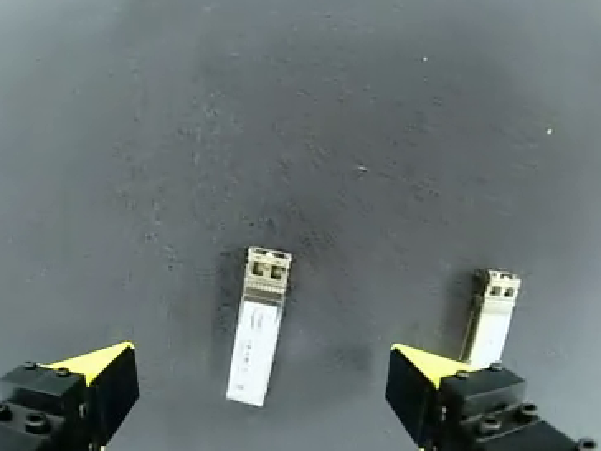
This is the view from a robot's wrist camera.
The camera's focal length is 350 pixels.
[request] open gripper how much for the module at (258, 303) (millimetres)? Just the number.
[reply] 15
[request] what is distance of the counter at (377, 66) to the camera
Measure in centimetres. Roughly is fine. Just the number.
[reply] 12
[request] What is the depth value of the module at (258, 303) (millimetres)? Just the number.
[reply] 116
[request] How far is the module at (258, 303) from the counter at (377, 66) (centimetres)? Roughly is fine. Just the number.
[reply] 10
